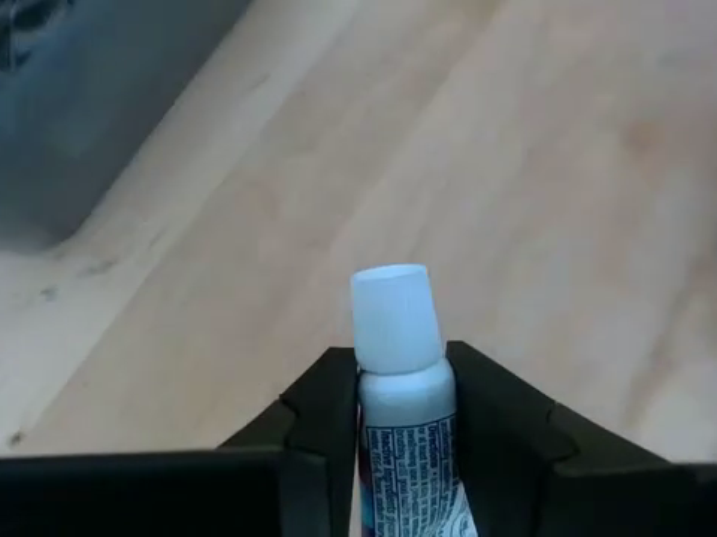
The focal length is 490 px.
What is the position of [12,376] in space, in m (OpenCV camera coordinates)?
(-0.123, 0.039, 0.170)

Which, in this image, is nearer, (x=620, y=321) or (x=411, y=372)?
(x=411, y=372)

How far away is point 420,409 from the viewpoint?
89 millimetres

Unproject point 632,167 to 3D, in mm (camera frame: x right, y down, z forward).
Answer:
(123, -45, 216)

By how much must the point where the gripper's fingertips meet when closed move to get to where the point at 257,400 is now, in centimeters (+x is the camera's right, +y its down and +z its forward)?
(-4.8, 2.9, 7.0)

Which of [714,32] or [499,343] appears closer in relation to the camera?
[499,343]

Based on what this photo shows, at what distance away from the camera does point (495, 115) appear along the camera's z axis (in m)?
0.208

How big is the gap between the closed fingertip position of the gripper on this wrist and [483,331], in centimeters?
9.5

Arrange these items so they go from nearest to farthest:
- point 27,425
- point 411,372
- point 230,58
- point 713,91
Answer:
point 411,372 < point 27,425 < point 230,58 < point 713,91

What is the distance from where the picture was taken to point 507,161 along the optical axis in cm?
20.6

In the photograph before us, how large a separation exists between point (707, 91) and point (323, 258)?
0.201 metres

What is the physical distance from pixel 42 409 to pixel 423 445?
14.9cm

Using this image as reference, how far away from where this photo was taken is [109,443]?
0.563ft

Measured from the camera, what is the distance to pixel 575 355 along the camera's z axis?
0.201m

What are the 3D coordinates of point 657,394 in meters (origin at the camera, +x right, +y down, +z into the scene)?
(0.129, 0.054, 0.206)

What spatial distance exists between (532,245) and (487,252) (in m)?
0.021

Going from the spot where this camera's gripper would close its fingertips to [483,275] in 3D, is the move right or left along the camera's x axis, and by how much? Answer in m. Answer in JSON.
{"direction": "right", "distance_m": 0.041}

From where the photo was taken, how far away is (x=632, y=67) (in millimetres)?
223

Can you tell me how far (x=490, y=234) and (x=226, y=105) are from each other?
0.118 m

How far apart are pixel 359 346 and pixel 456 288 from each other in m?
0.107

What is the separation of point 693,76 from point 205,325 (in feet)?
0.816

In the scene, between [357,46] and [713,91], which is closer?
[357,46]

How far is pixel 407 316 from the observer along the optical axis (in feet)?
0.310

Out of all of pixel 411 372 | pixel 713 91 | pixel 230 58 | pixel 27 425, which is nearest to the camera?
pixel 411 372

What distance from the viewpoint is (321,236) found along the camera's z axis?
19.0 cm

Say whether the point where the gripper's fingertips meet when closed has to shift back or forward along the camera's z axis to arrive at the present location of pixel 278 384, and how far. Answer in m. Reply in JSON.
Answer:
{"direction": "forward", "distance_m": 0.072}

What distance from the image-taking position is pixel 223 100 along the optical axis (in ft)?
0.622
